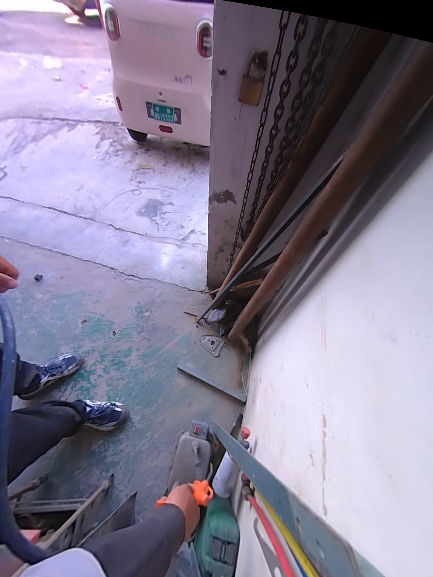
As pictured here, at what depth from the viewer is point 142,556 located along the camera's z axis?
0.873 ft

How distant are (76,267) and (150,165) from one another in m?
1.403

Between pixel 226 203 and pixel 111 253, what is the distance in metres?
1.013

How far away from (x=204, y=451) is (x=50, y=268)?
137.4 cm

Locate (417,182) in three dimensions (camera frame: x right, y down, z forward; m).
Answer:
(0.289, -0.152, 0.280)

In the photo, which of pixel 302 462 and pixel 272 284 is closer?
pixel 302 462

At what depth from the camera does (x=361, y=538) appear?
0.713 ft

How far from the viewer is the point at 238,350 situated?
1079 millimetres

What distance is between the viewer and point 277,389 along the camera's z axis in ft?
1.979

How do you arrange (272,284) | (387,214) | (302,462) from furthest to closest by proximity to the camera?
(272,284), (302,462), (387,214)

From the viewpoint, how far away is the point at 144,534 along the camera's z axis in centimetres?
30.3

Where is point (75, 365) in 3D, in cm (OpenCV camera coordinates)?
(-70.6, 38.3, 97.2)

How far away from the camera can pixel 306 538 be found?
222mm

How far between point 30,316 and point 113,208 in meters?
1.004

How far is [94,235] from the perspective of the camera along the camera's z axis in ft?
4.840

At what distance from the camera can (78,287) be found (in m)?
1.222

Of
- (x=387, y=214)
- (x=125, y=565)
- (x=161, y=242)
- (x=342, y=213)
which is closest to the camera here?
(x=125, y=565)

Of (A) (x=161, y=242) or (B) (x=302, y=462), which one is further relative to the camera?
(A) (x=161, y=242)

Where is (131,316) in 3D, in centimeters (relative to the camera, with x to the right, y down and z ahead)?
(-50.7, 16.8, 115.8)

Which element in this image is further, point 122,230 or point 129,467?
point 122,230

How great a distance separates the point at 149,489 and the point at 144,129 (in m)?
2.721

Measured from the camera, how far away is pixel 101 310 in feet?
3.811

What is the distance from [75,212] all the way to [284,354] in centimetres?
182.2
